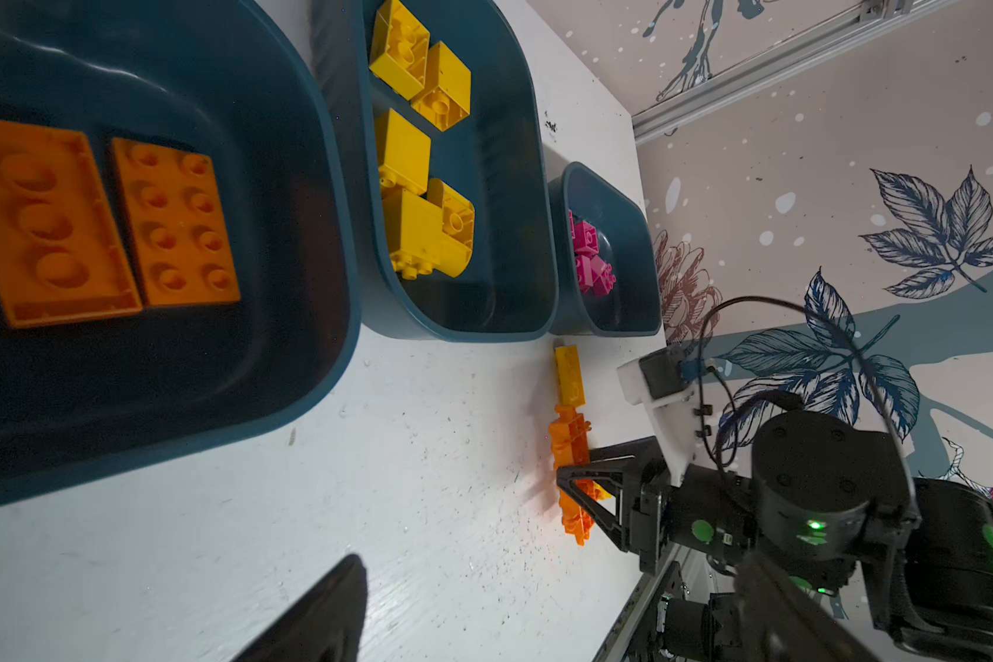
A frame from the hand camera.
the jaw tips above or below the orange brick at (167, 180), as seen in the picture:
below
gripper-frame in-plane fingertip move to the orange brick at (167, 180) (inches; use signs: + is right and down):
-6, -3
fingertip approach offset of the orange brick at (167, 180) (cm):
12
